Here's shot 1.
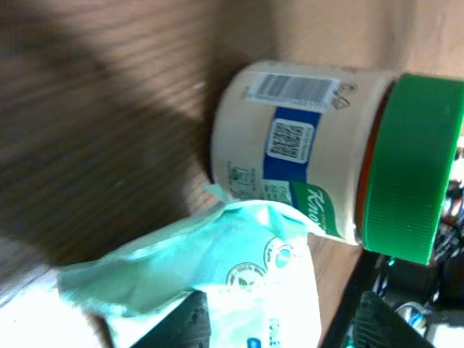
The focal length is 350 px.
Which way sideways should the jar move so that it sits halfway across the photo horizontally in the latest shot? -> left
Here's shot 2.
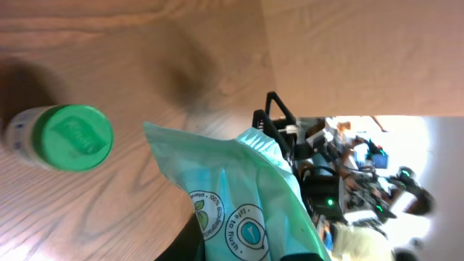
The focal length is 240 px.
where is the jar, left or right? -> left
